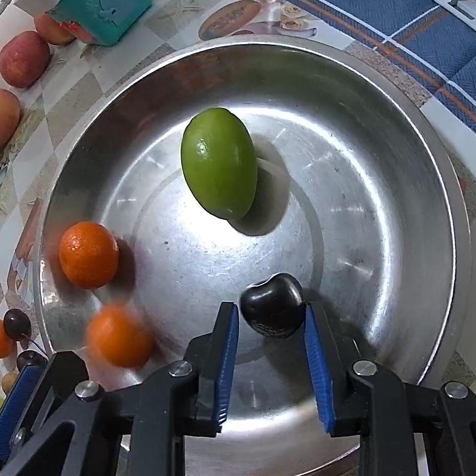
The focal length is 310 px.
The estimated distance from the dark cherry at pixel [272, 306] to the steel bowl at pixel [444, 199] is 7.7 cm.
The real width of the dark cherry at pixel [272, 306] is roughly 2.5 cm.
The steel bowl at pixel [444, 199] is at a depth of 10.2 cm.
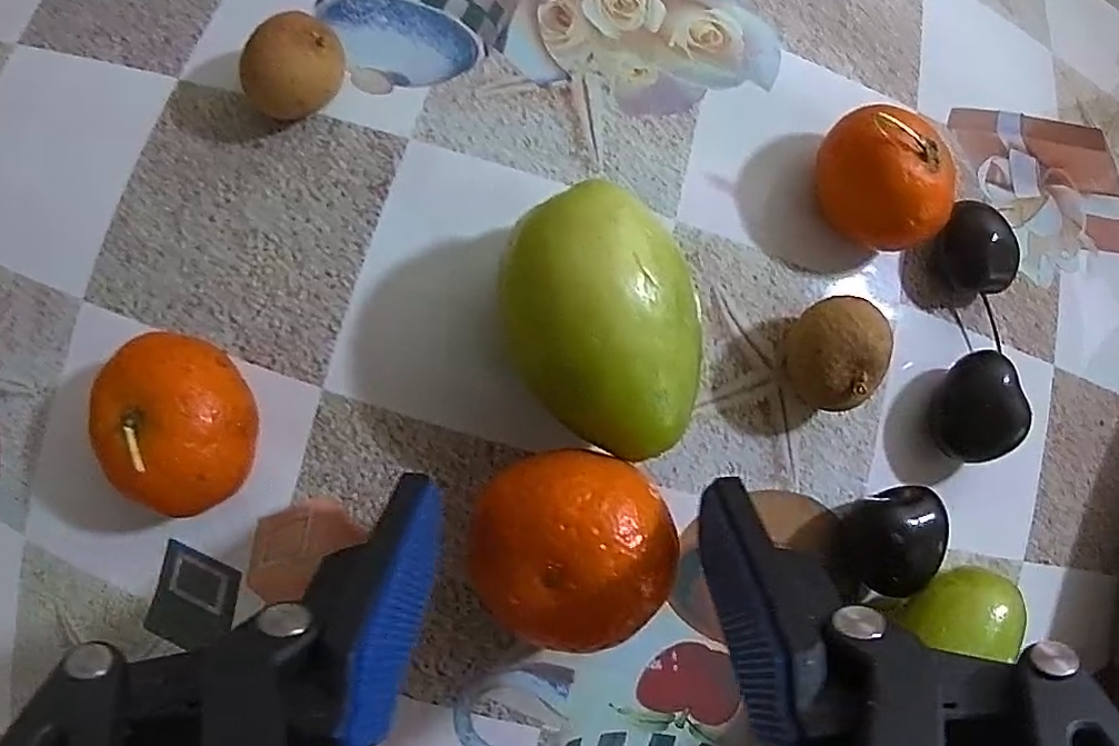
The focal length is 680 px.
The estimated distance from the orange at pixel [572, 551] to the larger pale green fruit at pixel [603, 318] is 4.0 cm.
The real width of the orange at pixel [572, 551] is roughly 3.7 cm.
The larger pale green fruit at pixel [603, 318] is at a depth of 11.6 cm.
